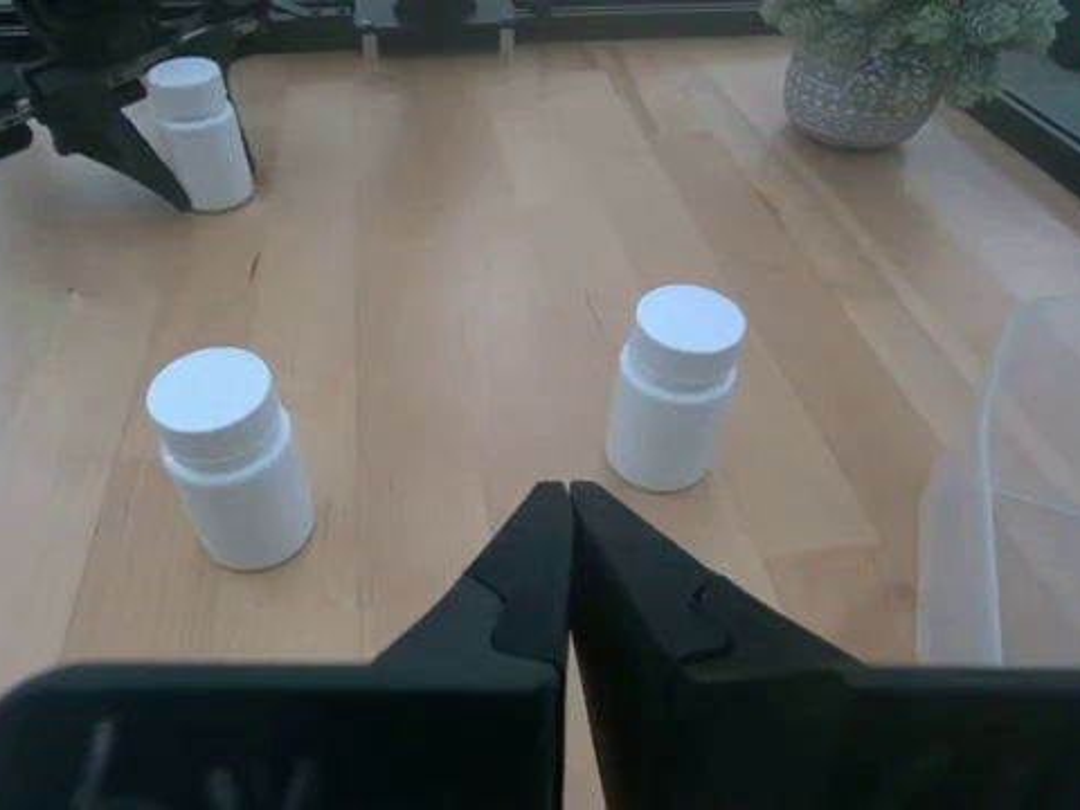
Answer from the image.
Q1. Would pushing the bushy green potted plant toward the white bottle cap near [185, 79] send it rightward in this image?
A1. No

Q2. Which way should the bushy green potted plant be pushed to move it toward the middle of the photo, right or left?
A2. Left

